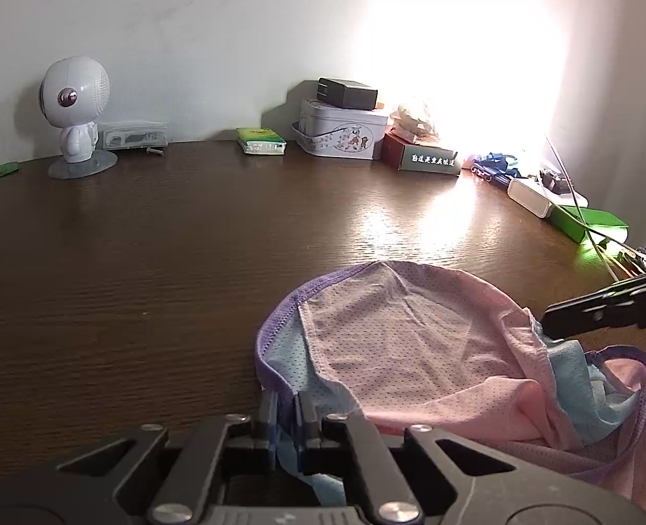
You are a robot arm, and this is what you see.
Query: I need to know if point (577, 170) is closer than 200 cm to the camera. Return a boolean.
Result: True
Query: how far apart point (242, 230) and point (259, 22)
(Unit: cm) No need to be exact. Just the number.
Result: 32
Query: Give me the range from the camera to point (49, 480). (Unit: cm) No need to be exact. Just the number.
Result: 5
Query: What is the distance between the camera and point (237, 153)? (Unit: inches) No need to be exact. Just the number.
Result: 18
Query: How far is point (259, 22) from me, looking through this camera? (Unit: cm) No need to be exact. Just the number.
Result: 43
